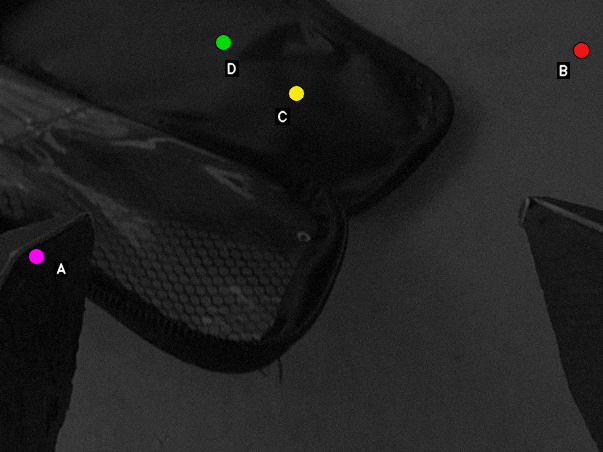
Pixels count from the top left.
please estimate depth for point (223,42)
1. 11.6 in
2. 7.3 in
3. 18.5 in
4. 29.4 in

1

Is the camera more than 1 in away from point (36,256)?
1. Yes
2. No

1

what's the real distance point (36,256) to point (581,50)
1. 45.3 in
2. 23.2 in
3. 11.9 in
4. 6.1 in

3

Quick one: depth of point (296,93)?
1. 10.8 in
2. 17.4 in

1

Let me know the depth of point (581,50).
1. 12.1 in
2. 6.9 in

1

